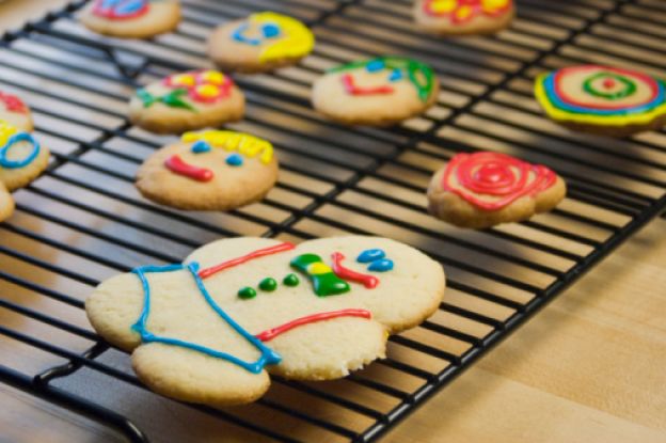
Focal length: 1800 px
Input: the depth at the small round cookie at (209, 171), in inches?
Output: Depth: 24.0 inches.
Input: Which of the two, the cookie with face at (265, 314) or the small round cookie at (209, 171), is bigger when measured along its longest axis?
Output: That would be the cookie with face.
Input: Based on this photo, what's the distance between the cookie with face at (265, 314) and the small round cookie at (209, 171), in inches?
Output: Approximately 3.6 inches.
